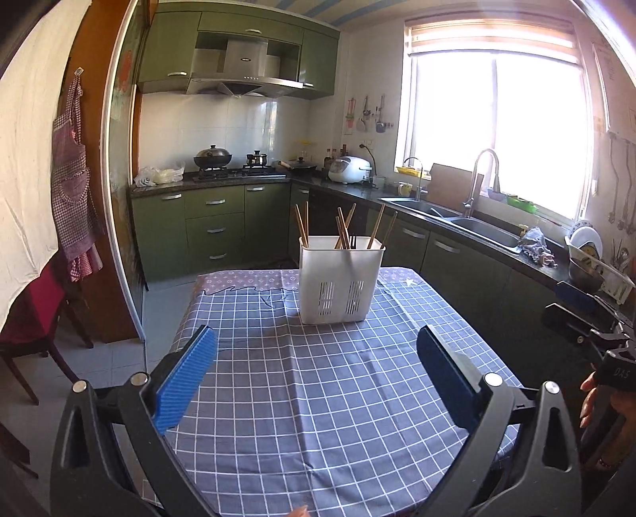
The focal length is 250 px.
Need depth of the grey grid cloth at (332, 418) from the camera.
It's roughly 27.4 centimeters from the lens.
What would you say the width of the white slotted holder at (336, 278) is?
I'd put it at 13.7 centimeters.
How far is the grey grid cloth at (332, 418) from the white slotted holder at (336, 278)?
approx 22.7 centimeters
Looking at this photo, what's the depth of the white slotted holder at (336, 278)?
41.5 centimeters.
